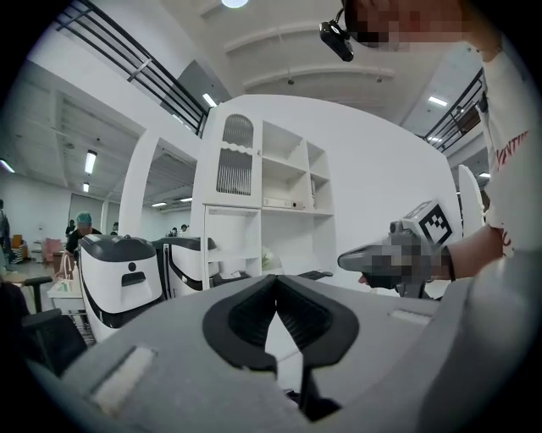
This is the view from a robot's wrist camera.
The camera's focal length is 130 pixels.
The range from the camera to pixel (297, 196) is 1.01 metres.
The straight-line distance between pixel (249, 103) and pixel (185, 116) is 1.22 metres.
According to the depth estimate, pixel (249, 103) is 1.76 metres from the camera.
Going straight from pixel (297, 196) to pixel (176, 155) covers 2.08 metres.
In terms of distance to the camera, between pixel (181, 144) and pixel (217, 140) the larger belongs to pixel (181, 144).
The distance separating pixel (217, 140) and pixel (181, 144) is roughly 1.65 metres.
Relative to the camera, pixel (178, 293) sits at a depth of 0.92 metres.
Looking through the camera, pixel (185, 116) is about 1.73 metres away.
